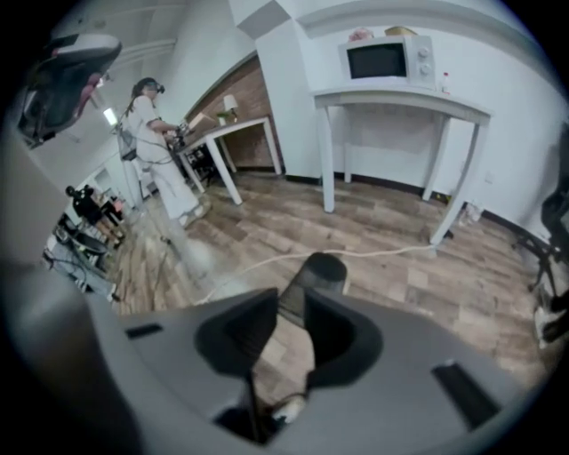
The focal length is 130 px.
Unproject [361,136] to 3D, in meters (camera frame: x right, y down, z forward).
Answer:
(0.620, -0.741, 0.918)

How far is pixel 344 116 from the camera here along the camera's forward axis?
0.888 m

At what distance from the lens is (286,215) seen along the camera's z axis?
1.056 m

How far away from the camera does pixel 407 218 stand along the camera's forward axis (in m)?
0.765

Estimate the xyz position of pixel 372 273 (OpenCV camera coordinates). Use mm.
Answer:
(428, 246, 582)

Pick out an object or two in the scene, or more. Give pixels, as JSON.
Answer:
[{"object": "microwave", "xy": [388, 58]}]

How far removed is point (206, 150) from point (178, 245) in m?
1.951

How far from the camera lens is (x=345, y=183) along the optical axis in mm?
1243

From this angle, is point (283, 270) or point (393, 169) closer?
point (283, 270)

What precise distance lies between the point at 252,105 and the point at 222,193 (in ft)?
3.964

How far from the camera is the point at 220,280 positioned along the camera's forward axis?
73.0 centimetres

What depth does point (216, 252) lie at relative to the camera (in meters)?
0.912

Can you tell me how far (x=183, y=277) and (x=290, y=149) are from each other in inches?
57.13

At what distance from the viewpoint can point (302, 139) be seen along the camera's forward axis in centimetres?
108.5

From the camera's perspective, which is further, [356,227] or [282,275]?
[356,227]

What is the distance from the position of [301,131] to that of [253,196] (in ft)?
2.669

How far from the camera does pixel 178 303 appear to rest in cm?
63.9

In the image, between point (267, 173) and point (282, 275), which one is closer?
point (282, 275)
